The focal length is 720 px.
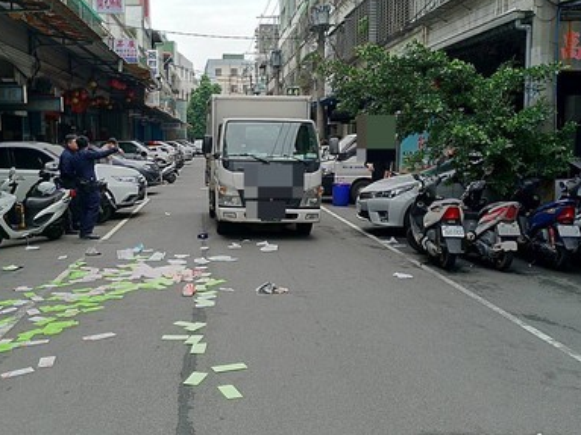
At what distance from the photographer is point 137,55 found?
31979mm

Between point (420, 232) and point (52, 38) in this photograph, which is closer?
point (420, 232)

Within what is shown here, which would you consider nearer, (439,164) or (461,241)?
(461,241)

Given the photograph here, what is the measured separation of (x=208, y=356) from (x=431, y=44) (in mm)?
17964

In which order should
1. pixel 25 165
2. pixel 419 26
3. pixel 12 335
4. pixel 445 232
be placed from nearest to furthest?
pixel 12 335 < pixel 445 232 < pixel 25 165 < pixel 419 26

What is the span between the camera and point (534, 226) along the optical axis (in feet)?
35.2

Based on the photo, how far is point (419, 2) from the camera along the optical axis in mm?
22219

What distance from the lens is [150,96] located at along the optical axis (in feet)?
169

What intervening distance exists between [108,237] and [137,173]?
3.89 meters

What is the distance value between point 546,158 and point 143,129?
61.9 metres

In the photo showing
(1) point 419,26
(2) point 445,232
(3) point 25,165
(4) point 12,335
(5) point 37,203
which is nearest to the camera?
(4) point 12,335

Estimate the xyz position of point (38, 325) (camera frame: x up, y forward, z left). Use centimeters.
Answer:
(-106, 695, 247)

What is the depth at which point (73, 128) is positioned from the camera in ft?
121

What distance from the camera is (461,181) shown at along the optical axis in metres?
11.9

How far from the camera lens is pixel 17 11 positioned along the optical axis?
51.0ft

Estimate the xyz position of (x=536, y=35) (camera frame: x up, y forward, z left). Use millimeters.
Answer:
(3226, 13190, -4340)

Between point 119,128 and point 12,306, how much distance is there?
45.9 m

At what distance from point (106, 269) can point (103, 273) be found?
13.0 inches

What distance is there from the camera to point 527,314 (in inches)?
309

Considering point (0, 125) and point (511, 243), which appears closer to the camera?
point (511, 243)

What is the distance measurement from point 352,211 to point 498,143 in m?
7.97

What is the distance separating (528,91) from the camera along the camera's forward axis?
13.2 metres

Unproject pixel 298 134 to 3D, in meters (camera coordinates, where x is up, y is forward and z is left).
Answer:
(1.54, 13.43, -0.13)
